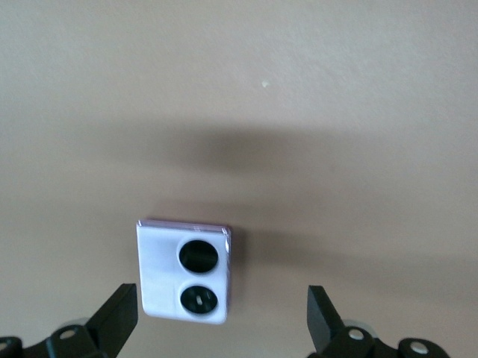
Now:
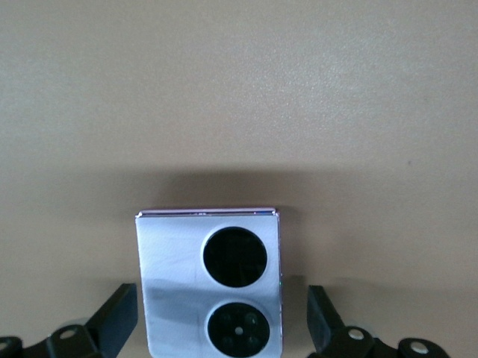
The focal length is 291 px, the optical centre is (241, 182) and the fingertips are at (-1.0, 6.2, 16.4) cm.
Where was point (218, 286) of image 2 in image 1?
[187, 273]
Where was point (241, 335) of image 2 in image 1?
[200, 303]
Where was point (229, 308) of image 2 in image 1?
[193, 287]
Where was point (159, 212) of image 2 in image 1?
[152, 223]
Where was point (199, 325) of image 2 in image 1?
[174, 295]
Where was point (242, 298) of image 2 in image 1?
[202, 282]
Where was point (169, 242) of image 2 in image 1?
[157, 245]
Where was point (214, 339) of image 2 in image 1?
[183, 304]
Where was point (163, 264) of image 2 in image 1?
[153, 257]
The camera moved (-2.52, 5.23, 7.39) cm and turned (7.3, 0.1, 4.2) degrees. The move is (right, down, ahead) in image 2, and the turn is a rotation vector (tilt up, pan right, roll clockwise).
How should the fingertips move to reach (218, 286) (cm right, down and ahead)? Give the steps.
In image 1: (187, 273)
Lens distortion: small
Without the rotation = (187, 273) rotated by (-7.3, -0.1, -4.2) degrees = (192, 320)
Disparity in y = 320 - 286 = 34 px
Pixels from centre = 320 - 182 = 138 px
Depth = (focal length * move down - pixels from centre * move ahead) / disparity = (291 * 5.23 - 138 * 7.39) / 34 = (1521.93 - 1019.82) / 34 = 502.11 / 34 = 14.8 cm
Right of the camera = (x - centre x) * depth / focal length = (218 - 241) * 14.8 / 291 = -1.2 cm
Down from the camera = (y - centre y) * depth / focal length = (286 - 182) * 14.8 / 291 = 5.3 cm
From the fingertips = (right, down, depth) - fingertips = (-1.2, 5.3, 14.8) - (-1.0, 6.2, 16.4) = (-0.2, -0.9, -1.6) cm
Between the fingers? maybe
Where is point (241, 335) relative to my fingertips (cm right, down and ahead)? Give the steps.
In image 1: (200, 303)
Lens distortion: small
Without the rotation = (200, 303) rotated by (-7.3, -0.1, -4.2) degrees = (208, 352)
Disparity in x = 208 - 241 = -33 px
Pixels from centre = 208 - 241 = -33 px
Depth = (focal length * move right - pixels from centre * move ahead) / disparity = (291 * (-2.52) - (-33) * 7.39) / (-33) = (-733.32 - (-243.87)) / (-33) = -489.45 / (-33) = 14.8 cm
Right of the camera = (x - centre x) * depth / focal length = (241 - 241) * 14.8 / 291 = 0.0 cm
Down from the camera = (y - centre y) * depth / focal length = (335 - 182) * 14.8 / 291 = 7.8 cm
From the fingertips = (right, down, depth) - fingertips = (0.0, 7.8, 14.8) - (-1.0, 6.2, 16.4) = (1.0, 1.6, -1.6) cm
Between the fingers? maybe
